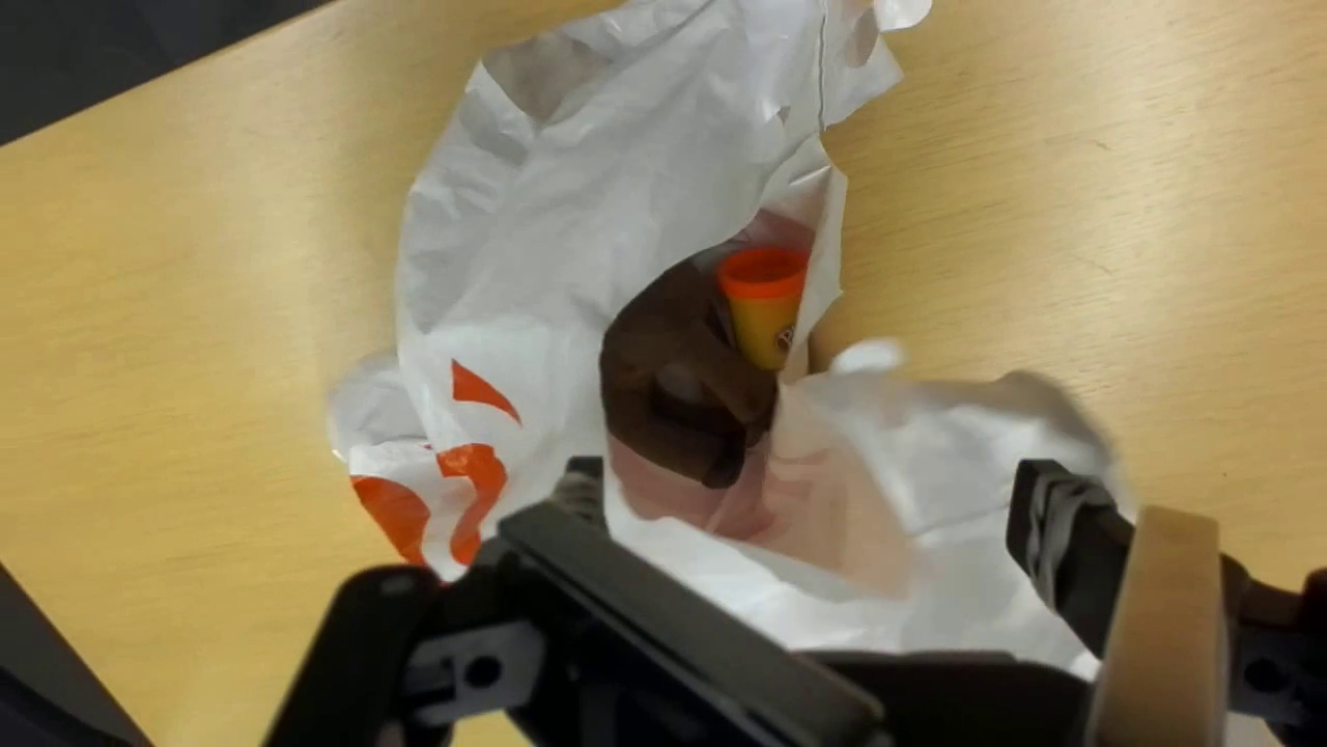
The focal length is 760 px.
[request] longest dimension the yellow container
(in inches)
[reply] 2.3 inches
[request] Judging by the image, how wide do you think the yellow container is in inches?
[reply] 1.4 inches
[request] Looking at this photo, what's the depth of the yellow container in inches?
[reply] 15.3 inches
